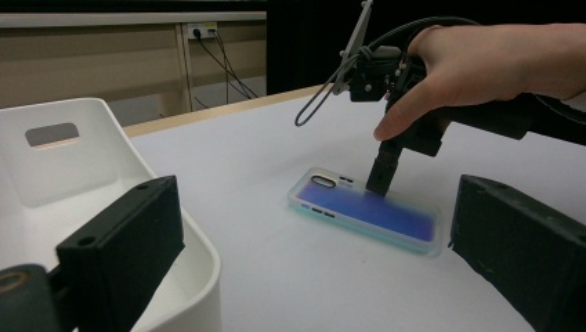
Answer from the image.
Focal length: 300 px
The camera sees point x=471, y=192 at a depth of nine centimetres.
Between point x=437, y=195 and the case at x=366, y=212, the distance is ten centimetres.
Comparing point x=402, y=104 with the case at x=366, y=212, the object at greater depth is the case at x=366, y=212.
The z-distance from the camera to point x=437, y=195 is thirty-five centimetres.
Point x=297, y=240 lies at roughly twenty-seven centimetres from the camera.
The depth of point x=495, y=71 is twenty-one centimetres.
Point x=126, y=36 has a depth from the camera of one hundred forty-nine centimetres.
